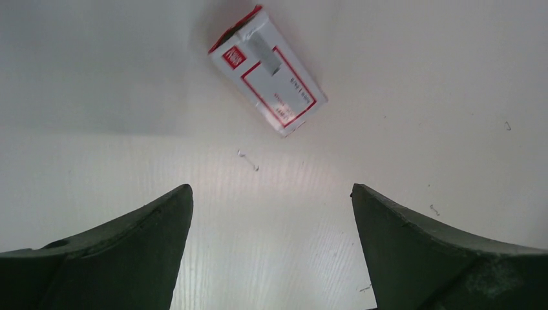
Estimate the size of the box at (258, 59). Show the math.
Actual span ~ 7.2 cm
Opposite edges: (232, 27), (307, 118)
Apparent span = sqrt((307 - 232)**2 + (118 - 27)**2) = 118 px
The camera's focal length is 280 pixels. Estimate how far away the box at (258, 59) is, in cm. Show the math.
Distance = focal length * actual span / apparent span = 280 * 7.2 / 118 = 17.1 cm
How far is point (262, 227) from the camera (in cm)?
22.7
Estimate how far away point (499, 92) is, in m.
0.241
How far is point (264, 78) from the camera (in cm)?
16.8
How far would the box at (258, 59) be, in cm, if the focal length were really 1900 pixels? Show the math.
Distance = focal length * actual span / apparent span = 1900 * 7.2 / 118 = 115.9 cm
